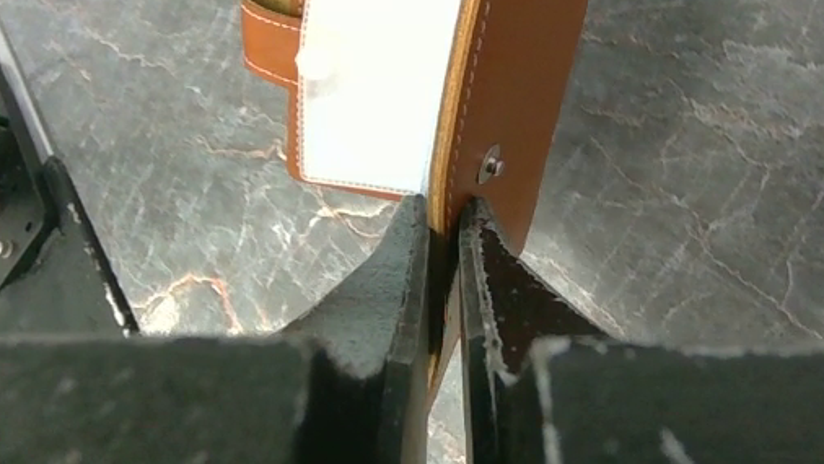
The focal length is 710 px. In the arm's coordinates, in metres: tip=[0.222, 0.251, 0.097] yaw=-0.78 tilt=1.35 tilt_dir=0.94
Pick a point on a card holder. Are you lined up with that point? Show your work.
Card holder: at (450, 83)
Where the gripper would land if it went straight down: (597, 282)
Error right in the picture ≈ 0.024 m, after correcting for the viewing angle (in raw pixels, the point is left of the landing spot)
Error up in the picture ≈ 0.007 m
Picture right, in the arm's axes = (cos(yaw), sin(yaw)) = (cos(-0.78), sin(-0.78)) = (0.711, -0.703)
Picture up, in the arm's axes = (-sin(yaw), cos(yaw)) = (0.703, 0.711)
Move = error right · picture right + error up · picture up = 0.024 · (0.711, -0.703) + 0.007 · (0.703, 0.711) = (0.022, -0.012) m
New position = tip + move = (0.222, 0.251) + (0.022, -0.012) = (0.244, 0.239) m
Length of the move = √(0.022² + (-0.012)²) = 0.025 m
Lined up (within 0.02 m)? 0.025 ≥ 0.02, so no
